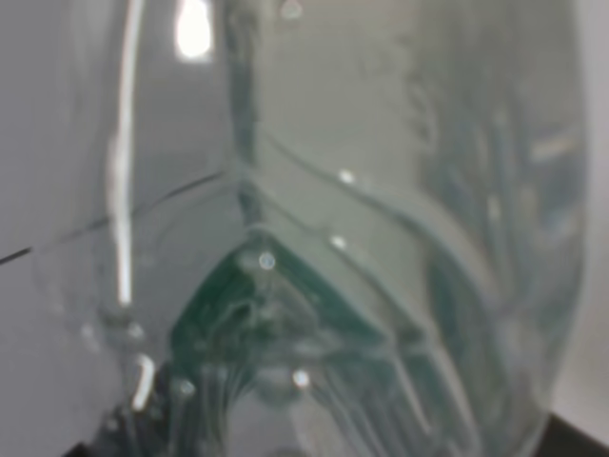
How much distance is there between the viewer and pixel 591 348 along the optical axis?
296 mm
